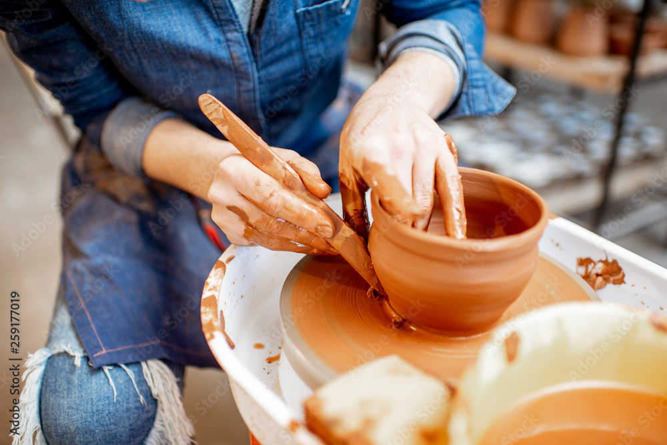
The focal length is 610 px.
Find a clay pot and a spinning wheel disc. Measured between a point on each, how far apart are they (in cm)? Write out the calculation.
Clay pot: pixel (461, 263), depth: about 46.0 cm
Spinning wheel disc: pixel (371, 329), depth: about 52.4 cm
Difference across the image: about 8.8 cm
Depth difference = 52.4 - 46.0 = 6.4 cm
Total distance = sqrt(difference across the image^2 + depth difference^2) = sqrt(8.8^2 + 6.4^2) = 10.9 cm
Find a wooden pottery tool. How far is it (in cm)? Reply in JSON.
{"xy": [291, 182], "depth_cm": 53.8}
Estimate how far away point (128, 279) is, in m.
0.699
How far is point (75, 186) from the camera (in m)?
0.796
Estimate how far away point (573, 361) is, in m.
0.437
